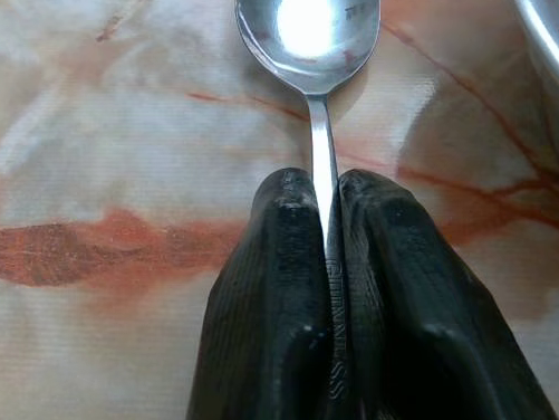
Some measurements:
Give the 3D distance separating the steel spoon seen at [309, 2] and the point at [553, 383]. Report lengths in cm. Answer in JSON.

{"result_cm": 11.8}

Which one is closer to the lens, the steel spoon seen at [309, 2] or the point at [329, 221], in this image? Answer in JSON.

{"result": "point at [329, 221]"}

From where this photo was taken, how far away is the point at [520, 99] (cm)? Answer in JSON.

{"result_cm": 12.5}

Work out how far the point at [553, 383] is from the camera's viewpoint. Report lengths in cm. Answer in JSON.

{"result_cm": 9.1}

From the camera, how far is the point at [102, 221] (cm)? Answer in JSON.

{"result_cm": 10.9}

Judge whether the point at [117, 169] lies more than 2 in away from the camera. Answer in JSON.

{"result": true}

